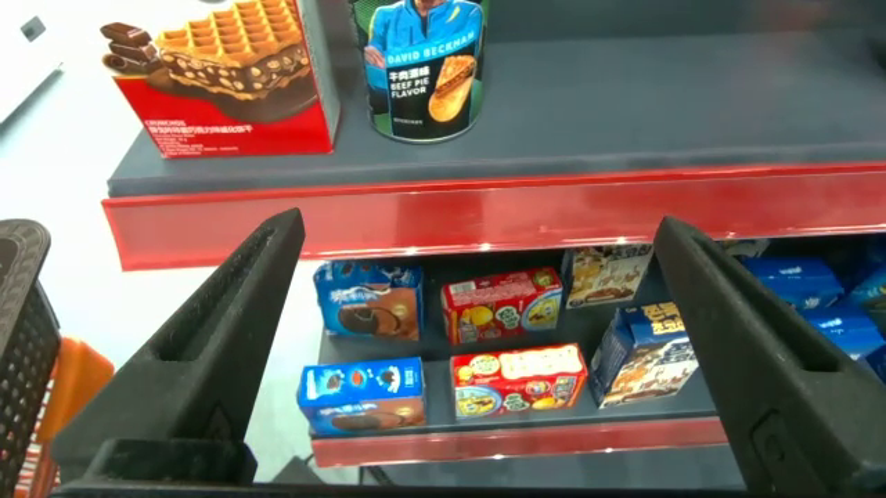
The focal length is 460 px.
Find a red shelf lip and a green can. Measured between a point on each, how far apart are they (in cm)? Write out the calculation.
Red shelf lip: pixel (478, 215), depth: about 24.4 cm
Green can: pixel (420, 35), depth: about 21.3 cm
Gap in the image plane: about 8.7 cm
Depth gap = 24.4 - 21.3 = 3.1 cm
Straight-line distance = sqrt(gap in the image plane^2 + depth gap^2) = sqrt(8.7^2 + 3.1^2) = 9.2 cm
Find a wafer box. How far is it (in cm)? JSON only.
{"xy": [219, 67], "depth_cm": 21.0}
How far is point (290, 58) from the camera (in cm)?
21.0
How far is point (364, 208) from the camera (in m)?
0.241
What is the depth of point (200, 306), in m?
0.089
